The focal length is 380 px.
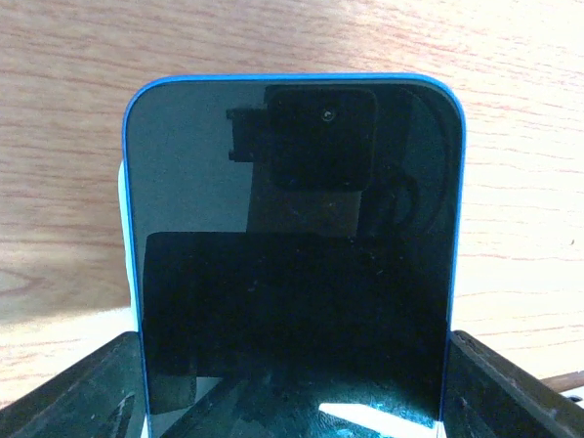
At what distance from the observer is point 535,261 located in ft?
0.546

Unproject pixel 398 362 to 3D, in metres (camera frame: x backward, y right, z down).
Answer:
(-0.087, 0.024, 0.033)

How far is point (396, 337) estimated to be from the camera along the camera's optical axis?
8.7cm

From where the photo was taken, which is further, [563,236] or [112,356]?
[563,236]

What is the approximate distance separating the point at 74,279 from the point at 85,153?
0.034 m

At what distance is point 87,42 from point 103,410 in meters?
0.082

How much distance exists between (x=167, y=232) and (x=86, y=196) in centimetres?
3.2

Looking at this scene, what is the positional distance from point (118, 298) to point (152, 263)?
0.032 metres

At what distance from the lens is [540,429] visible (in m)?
0.057

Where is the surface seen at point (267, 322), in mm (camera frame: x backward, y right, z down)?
(-86, -6, 23)

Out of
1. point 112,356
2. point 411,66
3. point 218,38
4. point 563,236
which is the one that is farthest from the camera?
point 563,236

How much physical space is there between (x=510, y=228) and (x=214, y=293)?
12.8 centimetres

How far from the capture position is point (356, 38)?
0.113 metres

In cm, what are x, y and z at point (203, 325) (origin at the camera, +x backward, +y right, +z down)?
(-8.6, -2.0, 2.4)

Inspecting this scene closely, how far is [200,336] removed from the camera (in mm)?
87

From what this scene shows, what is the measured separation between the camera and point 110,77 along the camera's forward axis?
0.306 feet

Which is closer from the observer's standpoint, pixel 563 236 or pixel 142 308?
pixel 142 308

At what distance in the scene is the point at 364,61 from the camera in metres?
0.116

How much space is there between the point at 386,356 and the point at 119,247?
2.93 inches

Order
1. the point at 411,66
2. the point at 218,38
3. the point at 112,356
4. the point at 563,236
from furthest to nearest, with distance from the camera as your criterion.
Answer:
the point at 563,236, the point at 411,66, the point at 218,38, the point at 112,356

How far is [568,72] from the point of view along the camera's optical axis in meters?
0.147

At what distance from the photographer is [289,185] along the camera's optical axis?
83 mm

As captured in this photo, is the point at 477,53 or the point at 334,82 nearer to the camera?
the point at 334,82
